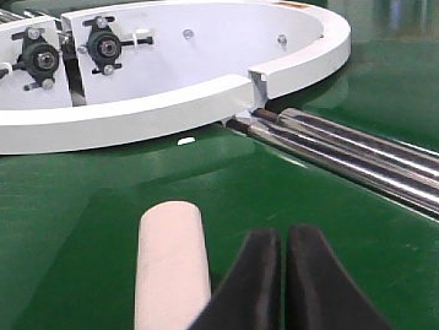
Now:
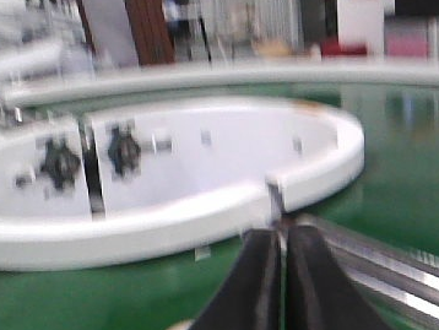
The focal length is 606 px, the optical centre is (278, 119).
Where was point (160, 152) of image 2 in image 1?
[140, 46]
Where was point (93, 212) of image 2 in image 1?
[75, 107]
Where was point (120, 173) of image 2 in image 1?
[100, 65]
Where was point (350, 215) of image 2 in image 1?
[334, 102]
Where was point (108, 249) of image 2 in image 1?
[89, 134]
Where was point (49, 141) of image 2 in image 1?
[25, 33]
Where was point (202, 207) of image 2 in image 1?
[184, 94]
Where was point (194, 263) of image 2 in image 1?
[176, 146]
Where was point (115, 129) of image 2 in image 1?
[94, 22]
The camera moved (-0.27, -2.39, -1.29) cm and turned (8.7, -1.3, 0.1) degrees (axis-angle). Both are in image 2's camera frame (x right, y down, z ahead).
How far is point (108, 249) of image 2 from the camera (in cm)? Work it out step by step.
Same point in image 1: (89, 134)
Lens distortion: small
Corrected for the turn = (89, 134) rotated by (-8.7, 1.3, -0.1) degrees = (101, 227)
Disparity in y = 227 - 249 = -22 px
Pixels from centre = 227 - 119 = 108 px
Depth = (focal length * move down - pixels from centre * move ahead) / disparity = (606 * (-2.39) - 108 * (-1.29)) / (-22) = (-1448.34 - (-139.32)) / (-22) = -1309.02 / (-22) = 59.5 cm
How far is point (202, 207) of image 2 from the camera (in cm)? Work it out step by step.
Same point in image 1: (184, 94)
Lens distortion: small
Corrected for the turn = (184, 94) rotated by (-8.7, 1.3, -0.1) degrees = (198, 186)
Disparity in y = 186 - 207 = -21 px
Pixels from centre = 186 - 119 = 67 px
Depth = (focal length * move down - pixels from centre * move ahead) / disparity = (606 * (-2.39) - 67 * (-1.29)) / (-21) = (-1448.34 - (-86.43)) / (-21) = -1361.91 / (-21) = 64.9 cm
